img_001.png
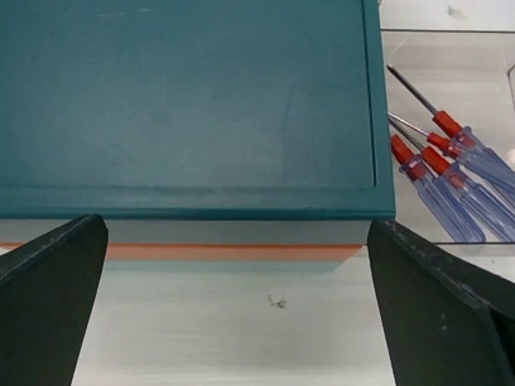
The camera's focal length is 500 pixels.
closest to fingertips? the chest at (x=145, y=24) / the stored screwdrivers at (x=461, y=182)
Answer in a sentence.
Weighing the chest at (x=145, y=24) against the stored screwdrivers at (x=461, y=182), the one closer to the hand is the chest.

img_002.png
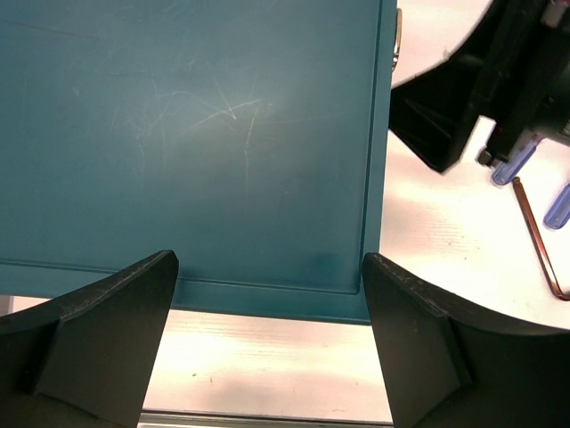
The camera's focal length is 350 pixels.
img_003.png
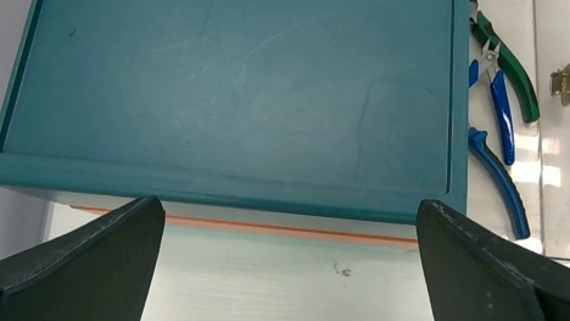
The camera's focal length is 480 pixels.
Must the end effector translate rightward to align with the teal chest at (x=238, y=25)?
No

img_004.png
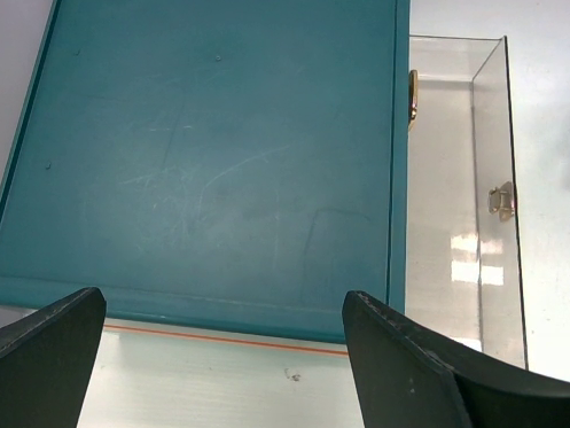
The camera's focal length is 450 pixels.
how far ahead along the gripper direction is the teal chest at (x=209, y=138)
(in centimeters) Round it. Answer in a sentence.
In the pointing direction, the distance still to close between the jaws and the teal chest at (x=209, y=138) is 12 centimetres.

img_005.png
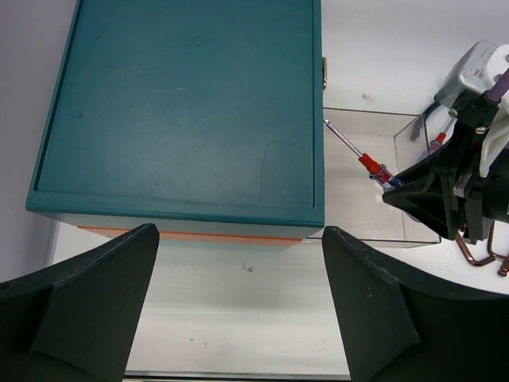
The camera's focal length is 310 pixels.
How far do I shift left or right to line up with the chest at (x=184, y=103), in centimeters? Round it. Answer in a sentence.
Seen from the wrist camera, the chest at (x=184, y=103) is offset from the fingertips by 5 centimetres to the left.

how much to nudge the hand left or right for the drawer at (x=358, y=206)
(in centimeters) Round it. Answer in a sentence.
Measured sideways from the fingers, the position of the drawer at (x=358, y=206) is 17 centimetres to the right.

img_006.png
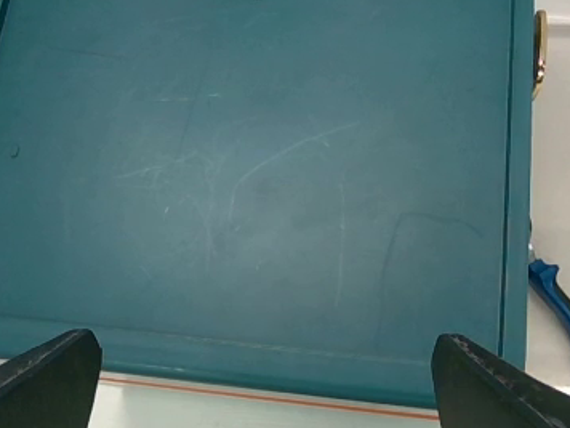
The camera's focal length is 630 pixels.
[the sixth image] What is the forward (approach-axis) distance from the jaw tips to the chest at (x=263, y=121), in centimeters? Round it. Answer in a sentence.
In the gripper's forward direction, the gap from the tips to the chest at (x=263, y=121) measures 12 centimetres.

